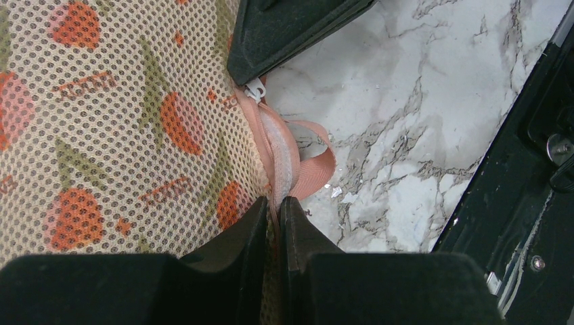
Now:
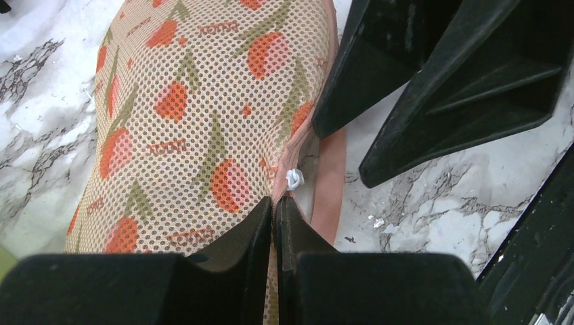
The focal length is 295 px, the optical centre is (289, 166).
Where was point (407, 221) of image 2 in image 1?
[366, 189]
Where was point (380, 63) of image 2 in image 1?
moved
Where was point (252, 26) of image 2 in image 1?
out of view
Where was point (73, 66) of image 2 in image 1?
out of view
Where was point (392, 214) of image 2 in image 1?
[350, 181]
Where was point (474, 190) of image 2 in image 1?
[429, 153]
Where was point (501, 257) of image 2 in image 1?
[456, 220]
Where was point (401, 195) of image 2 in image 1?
[358, 160]
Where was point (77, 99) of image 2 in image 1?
out of view
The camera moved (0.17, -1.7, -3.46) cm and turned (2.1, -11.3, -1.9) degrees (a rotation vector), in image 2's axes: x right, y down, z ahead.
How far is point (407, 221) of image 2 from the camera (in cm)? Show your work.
Match in image 1: (366, 189)
Lens distortion: small
With the camera's turn undone = (366, 189) rotated by (-2.1, 11.3, 1.9) degrees = (432, 206)
Parallax in x = 432 − 407 = 25 px
Pixels from centre = 432 − 289 = 143 px
Depth = (focal length × move right − pixels from centre × move ahead) ÷ parallax = (295 × 0.17 − 143 × (-3.46)) ÷ 25 = (50.15 − (-494.78)) ÷ 25 = 544.93 ÷ 25 = 21.8 cm
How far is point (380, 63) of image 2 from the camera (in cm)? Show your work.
Match in image 1: it moved, so can't triangulate
Estimated depth ≈ 14.9 cm
